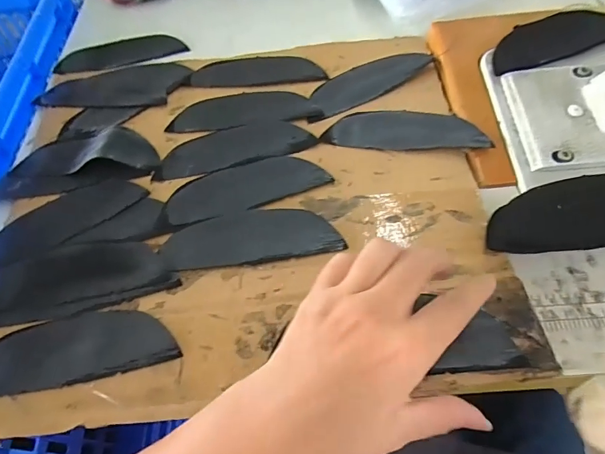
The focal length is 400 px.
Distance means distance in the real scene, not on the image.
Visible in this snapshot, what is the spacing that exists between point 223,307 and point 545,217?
23.8 centimetres

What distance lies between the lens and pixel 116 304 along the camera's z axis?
11.32 inches

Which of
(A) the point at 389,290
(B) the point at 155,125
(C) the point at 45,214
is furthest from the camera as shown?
(B) the point at 155,125

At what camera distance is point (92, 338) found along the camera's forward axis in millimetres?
275

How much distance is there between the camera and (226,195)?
12.92 inches

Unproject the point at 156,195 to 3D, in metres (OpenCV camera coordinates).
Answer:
(-0.123, -0.026, 0.337)

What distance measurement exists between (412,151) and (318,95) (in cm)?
10.9

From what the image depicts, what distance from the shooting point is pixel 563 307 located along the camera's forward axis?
27.6 centimetres

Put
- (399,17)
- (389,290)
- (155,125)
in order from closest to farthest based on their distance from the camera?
(389,290) → (155,125) → (399,17)

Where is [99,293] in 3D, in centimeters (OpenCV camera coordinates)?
(-14.8, 4.8, 29.0)

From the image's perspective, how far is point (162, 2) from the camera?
517 mm

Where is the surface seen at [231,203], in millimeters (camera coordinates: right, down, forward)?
(-58, -19, 325)

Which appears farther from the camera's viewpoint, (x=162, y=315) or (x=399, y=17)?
(x=399, y=17)

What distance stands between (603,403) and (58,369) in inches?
12.17

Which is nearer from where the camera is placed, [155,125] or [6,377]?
[6,377]

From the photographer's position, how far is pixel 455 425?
0.666 feet

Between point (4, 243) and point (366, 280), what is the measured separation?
11.80 inches

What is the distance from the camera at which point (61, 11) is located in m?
0.501

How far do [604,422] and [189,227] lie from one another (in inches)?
10.85

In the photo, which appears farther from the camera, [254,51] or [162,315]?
[254,51]

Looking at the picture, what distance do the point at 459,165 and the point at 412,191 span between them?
53mm

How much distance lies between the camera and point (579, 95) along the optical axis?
0.344 metres

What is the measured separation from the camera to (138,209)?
332 millimetres
